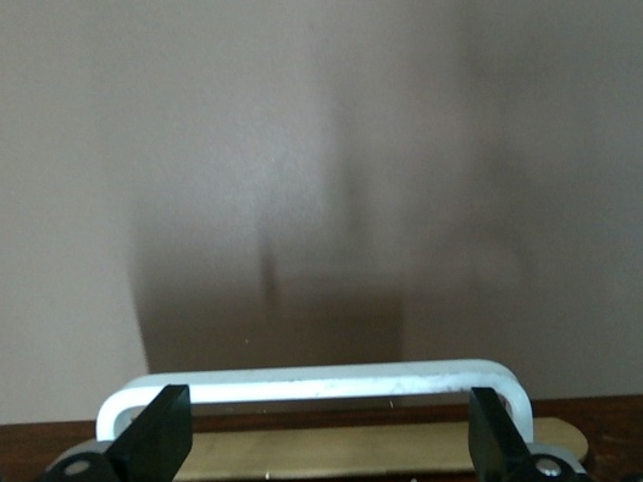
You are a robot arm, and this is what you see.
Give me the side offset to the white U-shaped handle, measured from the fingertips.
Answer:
2.9 cm right
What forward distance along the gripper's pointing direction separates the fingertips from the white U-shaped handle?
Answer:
About 1.5 cm
